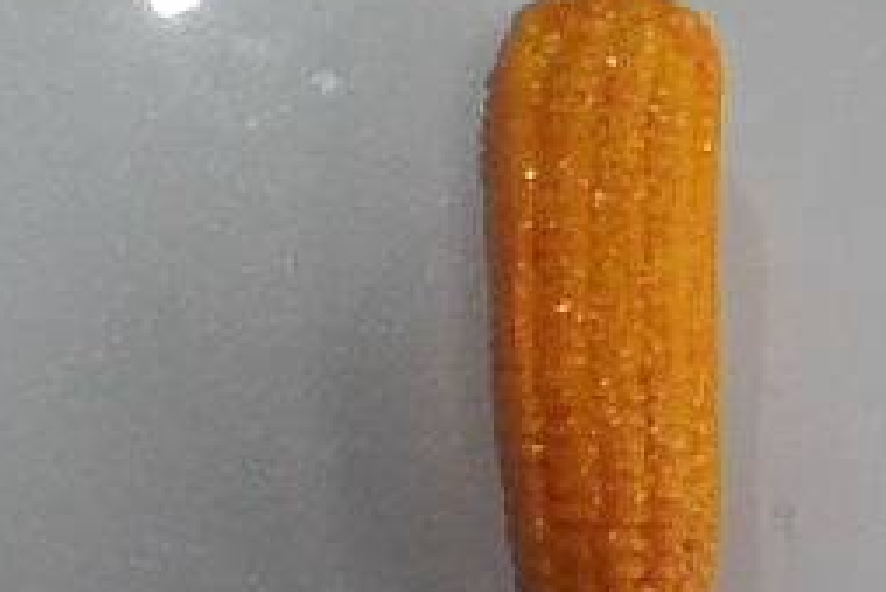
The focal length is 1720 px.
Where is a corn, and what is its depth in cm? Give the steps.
Location: (607, 71)
Endpoints: (492, 341), (716, 341)
Size in pixels = 716 - 492 = 224 px
Actual size: about 4.0 cm
Depth = focal length * actual size / size in pixels = 1720 * 4.0 / 224 = 30.7 cm
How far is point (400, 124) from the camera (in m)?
0.36
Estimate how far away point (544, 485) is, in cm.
30.1
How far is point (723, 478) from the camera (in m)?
0.34
